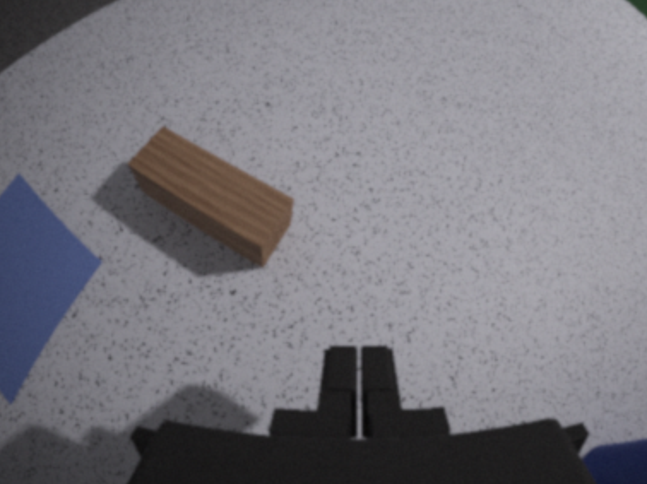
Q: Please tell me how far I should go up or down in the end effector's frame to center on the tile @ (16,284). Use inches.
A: up 0.5 inches
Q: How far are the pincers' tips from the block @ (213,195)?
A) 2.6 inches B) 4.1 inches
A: B
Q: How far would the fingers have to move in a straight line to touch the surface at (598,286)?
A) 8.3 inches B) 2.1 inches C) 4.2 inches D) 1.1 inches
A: A
